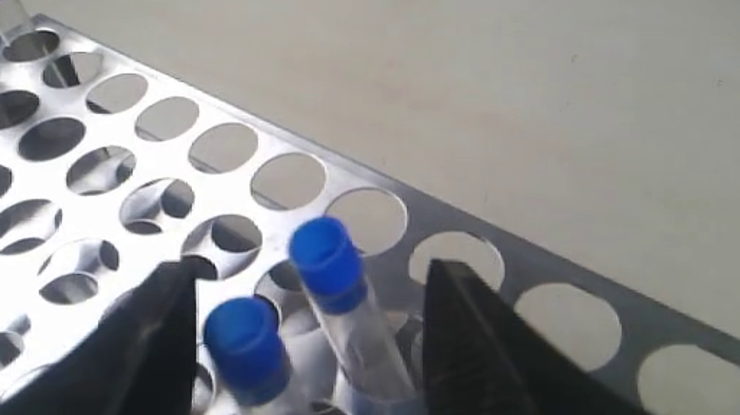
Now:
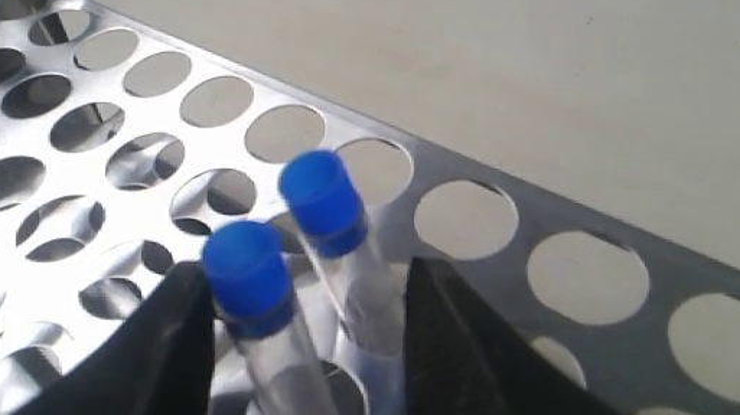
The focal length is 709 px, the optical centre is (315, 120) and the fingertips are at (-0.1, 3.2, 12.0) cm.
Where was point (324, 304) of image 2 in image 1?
[322, 348]
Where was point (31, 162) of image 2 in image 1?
[47, 204]
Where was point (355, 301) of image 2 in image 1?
[355, 349]
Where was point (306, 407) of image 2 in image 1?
out of view
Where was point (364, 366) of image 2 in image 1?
[362, 409]
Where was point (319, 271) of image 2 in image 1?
[319, 319]
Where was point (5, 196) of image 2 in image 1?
[23, 238]
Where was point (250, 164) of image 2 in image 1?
[256, 212]
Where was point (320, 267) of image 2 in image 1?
[321, 316]
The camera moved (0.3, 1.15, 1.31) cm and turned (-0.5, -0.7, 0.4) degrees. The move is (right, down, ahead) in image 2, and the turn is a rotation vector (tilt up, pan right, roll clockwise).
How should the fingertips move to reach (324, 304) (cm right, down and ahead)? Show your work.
In image 1: (322, 348)
Lens distortion: small
Corrected for the turn = (322, 348) rotated by (0.5, 0.7, -0.4) degrees = (332, 341)
Disparity in y = 341 − 304 = 37 px
Pixels from centre = 341 − 120 = 221 px
Depth = (focal length × move down − pixels from centre × move ahead) ÷ disparity = (709 × 1.15 − 221 × 1.31) ÷ 37 = (815.35 − 289.51) ÷ 37 = 525.84 ÷ 37 = 14.2 cm
Right of the camera = (x − centre x) × depth ÷ focal length = (324 − 315) × 14.2 ÷ 709 = 0.2 cm
Down from the camera = (y − centre y) × depth ÷ focal length = (304 − 120) × 14.2 ÷ 709 = 3.7 cm
From the fingertips = (right, down, depth) − fingertips = (0.2, 3.7, 14.2) − (-0.1, 3.2, 12.0) = (0.3, 0.5, 2.2) cm
Is that point where the fingertips would close? no
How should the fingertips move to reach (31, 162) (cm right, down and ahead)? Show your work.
In image 1: (47, 204)
Lens distortion: small
Corrected for the turn = (47, 204) rotated by (0.5, 0.7, -0.4) degrees = (58, 199)
Disparity in y = 199 − 162 = 37 px
Pixels from centre = 199 − 120 = 79 px
Depth = (focal length × move down − pixels from centre × move ahead) ÷ disparity = (709 × 1.15 − 79 × 1.31) ÷ 37 = (815.35 − 103.49) ÷ 37 = 711.86 ÷ 37 = 19.2 cm
Right of the camera = (x − centre x) × depth ÷ focal length = (31 − 315) × 19.2 ÷ 709 = -7.7 cm
Down from the camera = (y − centre y) × depth ÷ focal length = (162 − 120) × 19.2 ÷ 709 = 1.1 cm
From the fingertips = (right, down, depth) − fingertips = (-7.7, 1.1, 19.2) − (-0.1, 3.2, 12.0) = (-7.6, -2.1, 7.2) cm
Is that point where the fingertips would close? no
